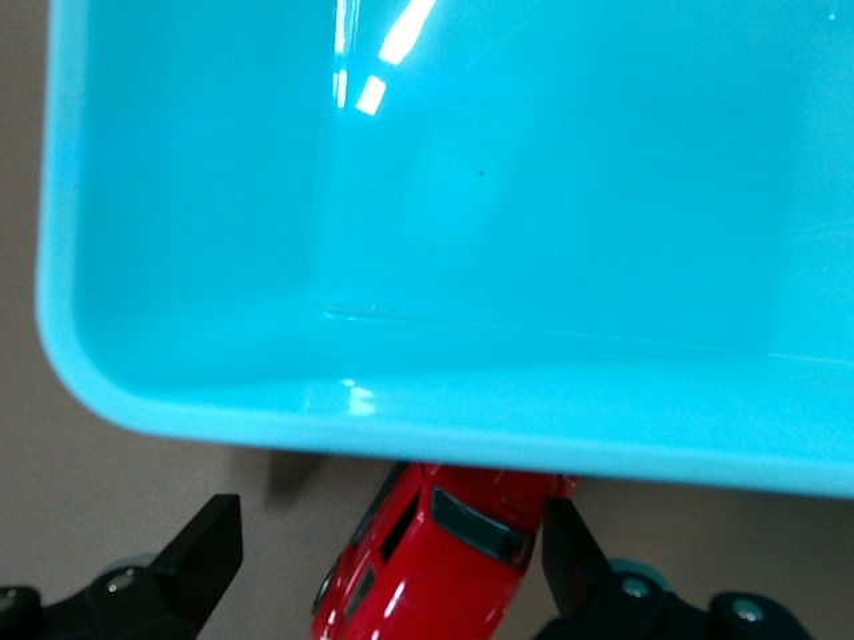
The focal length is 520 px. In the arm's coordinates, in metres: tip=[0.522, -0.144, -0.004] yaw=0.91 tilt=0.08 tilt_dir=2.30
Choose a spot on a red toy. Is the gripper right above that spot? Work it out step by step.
Red toy: pixel (434, 555)
Spot straight below the gripper: (396, 509)
Offset right in the picture ≈ 0.012 m
Offset up in the picture ≈ -0.001 m
Picture right, in the arm's axes = (cos(yaw), sin(yaw)) = (cos(0.91), sin(0.91)) = (0.614, 0.790)
Picture up, in the arm's axes = (-sin(yaw), cos(yaw)) = (-0.790, 0.614)
Move = offset right × picture right + offset up × picture up = 0.012 × (0.614, 0.790) + (-0.001) × (-0.790, 0.614) = (0.008, 0.009) m
New position = tip + move = (0.522, -0.144) + (0.008, 0.009) = (0.530, -0.135) m
Distance to move = √(0.008² + 0.009²) = 0.012 m
Lined up (within 0.02 m)? 0.012 < 0.02, so yes
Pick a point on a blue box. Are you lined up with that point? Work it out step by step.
Blue box: pixel (400, 400)
Spot straight below the gripper: (396, 509)
Offset right in the picture ≈ 0.005 m
Offset up in the picture ≈ 0.049 m
Picture right, in the arm's axes = (cos(yaw), sin(yaw)) = (cos(0.91), sin(0.91)) = (0.614, 0.790)
Picture up, in the arm's axes = (-sin(yaw), cos(yaw)) = (-0.790, 0.614)
Move = offset right × picture right + offset up × picture up = 0.005 × (0.614, 0.790) + 0.049 × (-0.790, 0.614) = (-0.036, 0.034) m
New position = tip + move = (0.522, -0.144) + (-0.036, 0.034) = (0.486, -0.110) m
Distance to move = √((-0.036)² + 0.034²) = 0.050 m
Lined up (within 0.02 m)? 0.050 ≥ 0.02, so no
